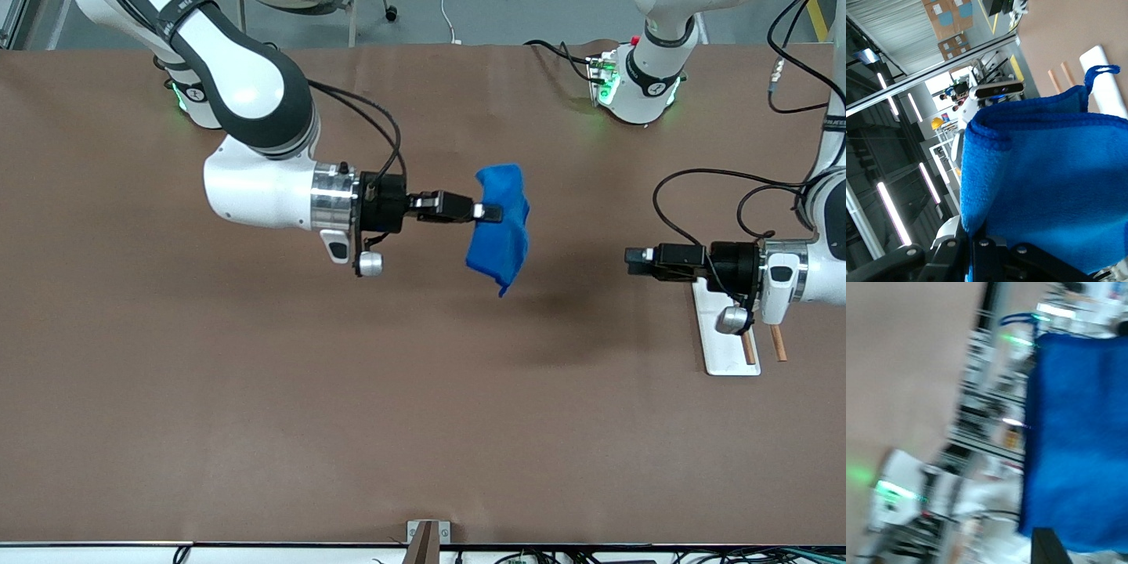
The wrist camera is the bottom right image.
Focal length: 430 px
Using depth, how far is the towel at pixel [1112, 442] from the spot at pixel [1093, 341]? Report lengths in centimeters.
around 7.2 centimeters
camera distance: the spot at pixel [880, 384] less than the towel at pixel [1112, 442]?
no
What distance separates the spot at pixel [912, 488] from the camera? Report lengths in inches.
around 44.9 inches
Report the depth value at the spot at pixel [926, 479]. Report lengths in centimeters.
around 117.8 centimeters
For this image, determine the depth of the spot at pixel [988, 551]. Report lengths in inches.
around 40.7 inches
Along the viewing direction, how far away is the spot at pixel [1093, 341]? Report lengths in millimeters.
around 300 millimeters
